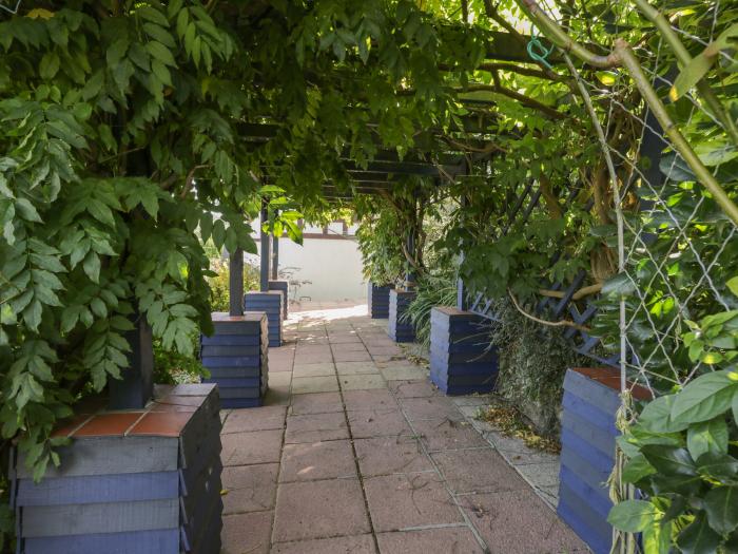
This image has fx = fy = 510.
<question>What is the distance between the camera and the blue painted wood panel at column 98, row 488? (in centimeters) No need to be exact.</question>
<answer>165</answer>
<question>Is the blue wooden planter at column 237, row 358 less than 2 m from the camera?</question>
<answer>no</answer>
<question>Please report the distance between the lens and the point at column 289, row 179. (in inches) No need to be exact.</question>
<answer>116</answer>
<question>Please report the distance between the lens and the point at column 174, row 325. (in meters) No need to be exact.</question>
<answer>1.60</answer>
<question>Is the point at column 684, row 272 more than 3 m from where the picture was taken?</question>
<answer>no</answer>
